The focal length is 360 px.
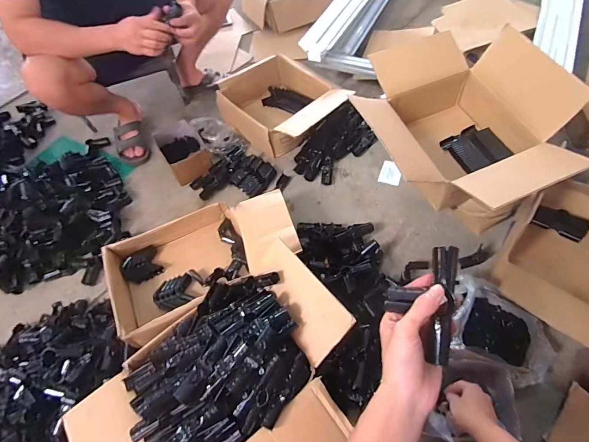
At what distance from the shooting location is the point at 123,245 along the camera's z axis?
0.995m

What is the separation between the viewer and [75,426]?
28.03 inches

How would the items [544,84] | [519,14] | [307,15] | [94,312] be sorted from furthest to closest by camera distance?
[307,15] → [519,14] → [94,312] → [544,84]

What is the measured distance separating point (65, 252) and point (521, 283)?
1.222 metres

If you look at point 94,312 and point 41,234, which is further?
point 41,234

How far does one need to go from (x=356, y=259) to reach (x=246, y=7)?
1.484 m

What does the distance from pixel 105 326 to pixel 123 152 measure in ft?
2.138

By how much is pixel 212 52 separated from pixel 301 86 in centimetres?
51.3

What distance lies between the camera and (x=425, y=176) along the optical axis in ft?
2.520

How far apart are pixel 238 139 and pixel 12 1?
66.4 centimetres

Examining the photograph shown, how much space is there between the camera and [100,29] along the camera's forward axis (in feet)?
3.252

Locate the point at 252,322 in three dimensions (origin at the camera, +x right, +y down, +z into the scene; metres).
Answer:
(-0.083, 0.206, 0.732)

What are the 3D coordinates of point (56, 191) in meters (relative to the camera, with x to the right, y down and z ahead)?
(-0.719, -0.089, 1.141)

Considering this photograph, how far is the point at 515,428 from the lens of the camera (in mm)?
671

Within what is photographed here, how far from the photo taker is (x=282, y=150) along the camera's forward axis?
121.5 cm

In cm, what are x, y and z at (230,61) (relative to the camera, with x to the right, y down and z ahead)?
(-27.5, -69.6, 158.0)

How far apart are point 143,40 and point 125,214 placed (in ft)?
1.721

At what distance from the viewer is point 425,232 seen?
1.005m

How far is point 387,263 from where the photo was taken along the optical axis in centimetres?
98.6

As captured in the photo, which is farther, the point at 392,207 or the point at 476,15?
the point at 476,15

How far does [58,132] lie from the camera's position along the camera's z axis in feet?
4.830

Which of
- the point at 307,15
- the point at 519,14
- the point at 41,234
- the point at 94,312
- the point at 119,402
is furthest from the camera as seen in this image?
the point at 307,15
